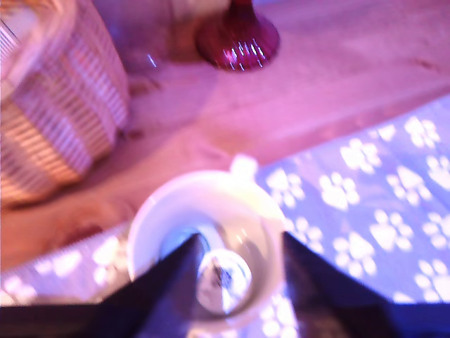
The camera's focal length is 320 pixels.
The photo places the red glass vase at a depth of 32.1 cm.
